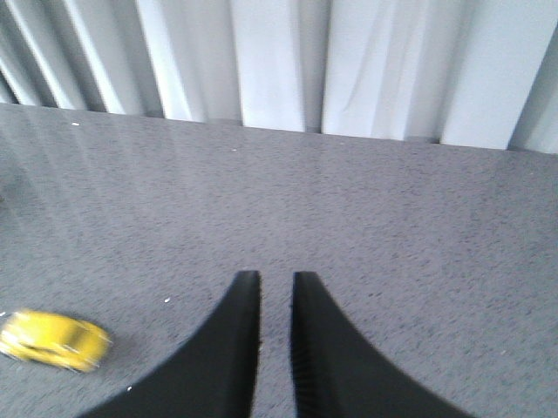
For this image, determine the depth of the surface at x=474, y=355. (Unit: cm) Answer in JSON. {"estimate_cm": 44.1}
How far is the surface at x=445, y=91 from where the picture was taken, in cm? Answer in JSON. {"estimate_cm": 62.5}
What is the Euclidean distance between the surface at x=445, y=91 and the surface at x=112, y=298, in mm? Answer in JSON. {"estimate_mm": 526}
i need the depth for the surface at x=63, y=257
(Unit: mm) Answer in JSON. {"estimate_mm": 536}
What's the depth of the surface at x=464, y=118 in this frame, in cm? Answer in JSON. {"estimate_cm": 63.4}
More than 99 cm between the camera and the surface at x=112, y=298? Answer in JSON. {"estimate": false}
